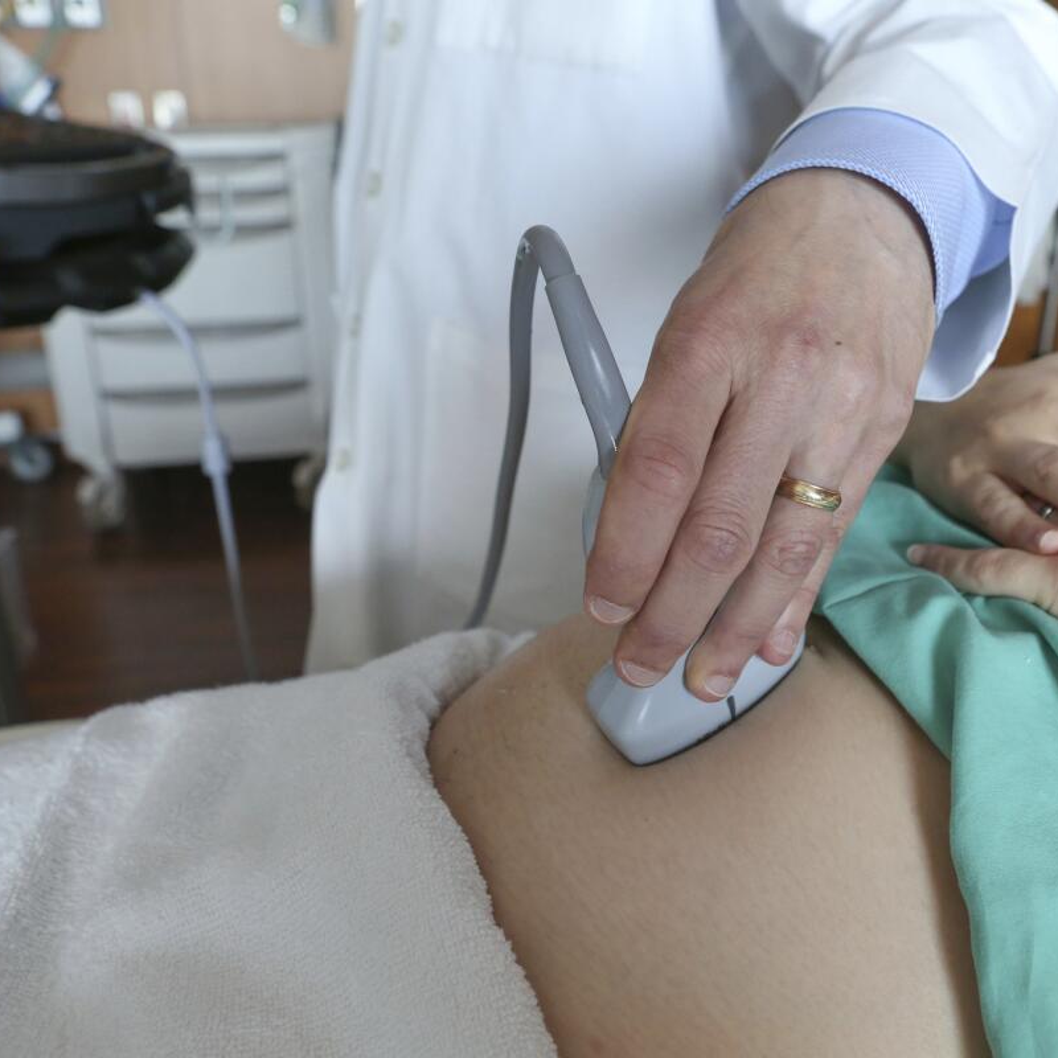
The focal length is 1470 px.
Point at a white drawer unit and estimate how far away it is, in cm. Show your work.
Location: (228, 320)
Edges: (94, 527), (329, 124)
Size in the image = sqrt((329 - 94)^2 + (527 - 124)^2) = 467 px
True size: about 100.0 cm
Depth = focal length * true size / size in the image = 1470 * 100.0 / 467 = 314.8 cm
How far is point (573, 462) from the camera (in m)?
1.259
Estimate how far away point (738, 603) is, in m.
0.734
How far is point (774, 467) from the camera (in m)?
0.716
